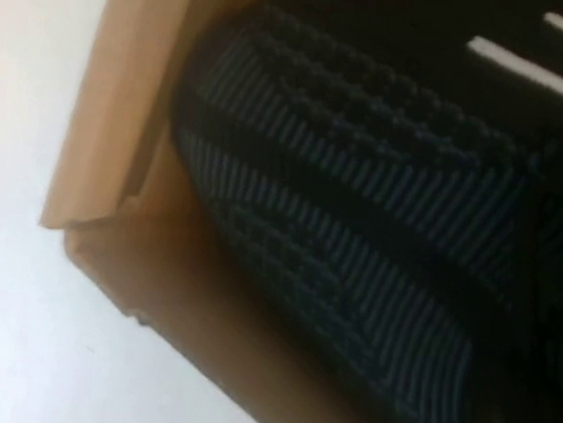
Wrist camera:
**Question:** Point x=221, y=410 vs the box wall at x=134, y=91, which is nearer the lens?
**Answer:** box wall at x=134, y=91

